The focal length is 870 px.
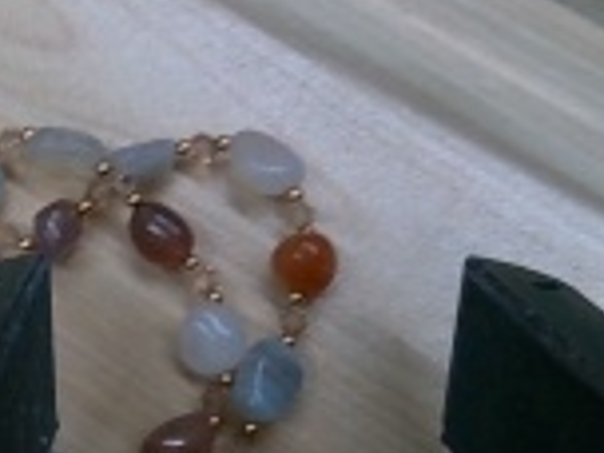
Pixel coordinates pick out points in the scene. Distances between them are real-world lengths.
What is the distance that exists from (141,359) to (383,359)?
32 mm

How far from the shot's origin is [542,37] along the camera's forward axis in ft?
0.43

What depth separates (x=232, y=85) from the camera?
126 mm

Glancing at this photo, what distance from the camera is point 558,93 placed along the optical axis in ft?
0.43

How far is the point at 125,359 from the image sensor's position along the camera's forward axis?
0.11 meters

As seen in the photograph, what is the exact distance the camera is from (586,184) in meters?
0.13

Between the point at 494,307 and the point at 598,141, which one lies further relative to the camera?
the point at 598,141

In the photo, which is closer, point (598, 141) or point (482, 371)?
point (482, 371)

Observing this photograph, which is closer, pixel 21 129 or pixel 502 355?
pixel 502 355

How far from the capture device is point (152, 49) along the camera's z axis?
12.7cm

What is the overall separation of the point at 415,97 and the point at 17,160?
0.187ft

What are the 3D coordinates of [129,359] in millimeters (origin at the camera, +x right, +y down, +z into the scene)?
(-23, 18, 113)

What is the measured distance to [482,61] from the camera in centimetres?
13.1

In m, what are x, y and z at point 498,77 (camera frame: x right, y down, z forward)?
(0.027, -0.021, 0.130)

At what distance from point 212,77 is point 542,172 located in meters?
0.05

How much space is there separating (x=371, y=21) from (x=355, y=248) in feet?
0.11

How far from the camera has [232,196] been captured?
4.77 inches

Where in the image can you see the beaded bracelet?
(212, 343)
